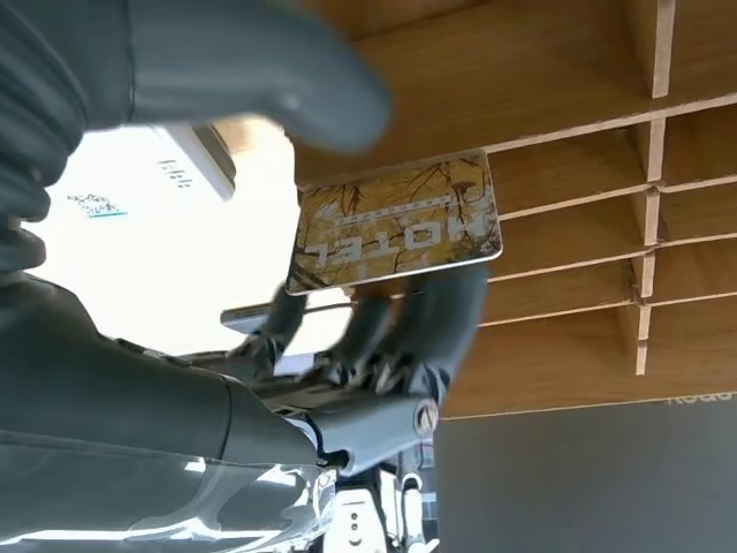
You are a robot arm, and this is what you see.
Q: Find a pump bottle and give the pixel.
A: The camera can't see the pump bottle from here.
Q: How far away does the spot at (475,495) sit from the point where this was shot? Give it in m.
A: Approx. 0.314 m
Q: Please tell me the depth of the spot at (709,440) as seen from the camera. Give it in m.
A: Approx. 0.301 m
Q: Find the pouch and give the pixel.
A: No pouch in view, so I can't say.
